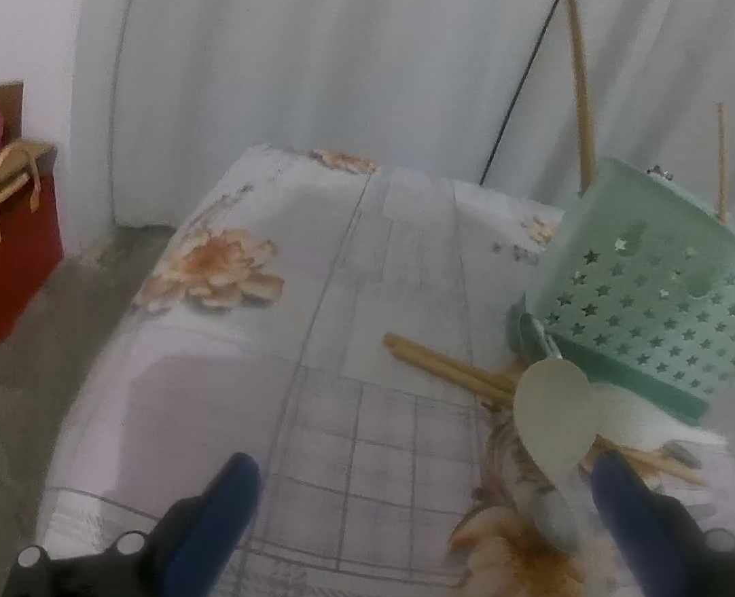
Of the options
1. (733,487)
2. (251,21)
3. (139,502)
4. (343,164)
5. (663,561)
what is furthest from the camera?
(251,21)

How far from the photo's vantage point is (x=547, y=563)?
14.5 centimetres

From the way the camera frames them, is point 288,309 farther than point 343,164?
No

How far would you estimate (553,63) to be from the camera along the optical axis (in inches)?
30.11

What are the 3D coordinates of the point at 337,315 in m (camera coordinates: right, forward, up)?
(-0.018, 0.247, -0.010)

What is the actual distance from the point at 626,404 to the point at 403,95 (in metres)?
0.811

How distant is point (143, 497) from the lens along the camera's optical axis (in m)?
0.132

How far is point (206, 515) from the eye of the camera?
0.254 feet

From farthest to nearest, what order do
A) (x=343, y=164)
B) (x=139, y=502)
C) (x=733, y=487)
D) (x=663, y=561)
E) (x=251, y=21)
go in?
(x=251, y=21)
(x=343, y=164)
(x=733, y=487)
(x=139, y=502)
(x=663, y=561)

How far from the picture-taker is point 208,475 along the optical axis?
149 millimetres

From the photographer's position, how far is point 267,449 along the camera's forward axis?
16.6 cm

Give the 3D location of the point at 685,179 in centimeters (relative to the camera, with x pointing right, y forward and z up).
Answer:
(88.7, 91.4, 37.6)

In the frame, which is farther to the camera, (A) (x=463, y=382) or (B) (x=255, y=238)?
(B) (x=255, y=238)

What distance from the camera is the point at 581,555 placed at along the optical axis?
150mm

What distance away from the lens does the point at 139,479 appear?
13.8 centimetres

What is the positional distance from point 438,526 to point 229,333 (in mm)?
140

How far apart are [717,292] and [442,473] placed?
20.5 centimetres

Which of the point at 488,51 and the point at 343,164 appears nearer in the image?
the point at 343,164

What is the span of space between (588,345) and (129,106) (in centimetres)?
110.5

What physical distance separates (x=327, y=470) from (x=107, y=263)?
1.037m

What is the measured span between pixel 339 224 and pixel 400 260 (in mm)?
62

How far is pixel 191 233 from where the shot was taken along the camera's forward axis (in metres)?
0.294

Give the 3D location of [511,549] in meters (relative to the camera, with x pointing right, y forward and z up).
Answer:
(0.060, 0.150, -0.109)
